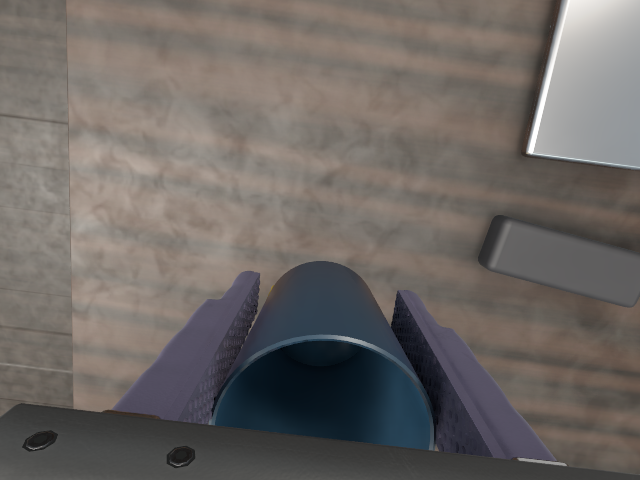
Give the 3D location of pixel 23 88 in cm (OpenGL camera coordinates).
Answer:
(-88.1, 45.0, -110.1)

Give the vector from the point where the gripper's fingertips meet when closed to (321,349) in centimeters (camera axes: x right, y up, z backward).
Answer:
(-0.3, -3.2, -1.6)

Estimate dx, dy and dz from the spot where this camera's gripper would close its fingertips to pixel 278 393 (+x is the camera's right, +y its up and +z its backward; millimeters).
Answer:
(-25, -44, 18)

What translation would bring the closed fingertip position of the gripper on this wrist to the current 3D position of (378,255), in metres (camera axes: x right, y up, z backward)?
(0.063, 0.016, -0.217)

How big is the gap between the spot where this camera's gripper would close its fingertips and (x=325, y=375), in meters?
0.046

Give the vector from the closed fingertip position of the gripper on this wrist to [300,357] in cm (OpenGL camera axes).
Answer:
(-1.5, -3.7, -1.7)

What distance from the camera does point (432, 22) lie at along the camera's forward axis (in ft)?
1.216

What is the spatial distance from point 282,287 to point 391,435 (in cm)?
8.1

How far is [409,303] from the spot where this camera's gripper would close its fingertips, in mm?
46

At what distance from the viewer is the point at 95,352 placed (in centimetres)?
45.3

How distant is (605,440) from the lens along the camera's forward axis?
1.541ft

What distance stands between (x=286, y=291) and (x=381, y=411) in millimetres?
69

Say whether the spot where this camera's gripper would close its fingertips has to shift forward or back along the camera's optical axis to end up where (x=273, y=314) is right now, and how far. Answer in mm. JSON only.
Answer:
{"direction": "back", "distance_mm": 58}

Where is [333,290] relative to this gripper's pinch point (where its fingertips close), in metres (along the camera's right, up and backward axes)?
(0.002, 0.012, 0.044)

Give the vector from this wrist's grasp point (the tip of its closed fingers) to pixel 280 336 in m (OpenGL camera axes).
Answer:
(-0.016, 0.003, 0.086)

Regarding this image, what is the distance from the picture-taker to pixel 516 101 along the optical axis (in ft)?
1.264

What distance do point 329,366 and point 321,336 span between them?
117 mm

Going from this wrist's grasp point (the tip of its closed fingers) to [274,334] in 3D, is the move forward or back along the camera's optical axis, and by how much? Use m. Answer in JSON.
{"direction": "back", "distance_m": 0.081}

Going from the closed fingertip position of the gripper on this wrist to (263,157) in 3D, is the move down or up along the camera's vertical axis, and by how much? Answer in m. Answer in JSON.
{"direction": "up", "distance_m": 0.123}

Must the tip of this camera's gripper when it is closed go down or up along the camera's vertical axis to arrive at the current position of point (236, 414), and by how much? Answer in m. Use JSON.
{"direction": "down", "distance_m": 0.035}
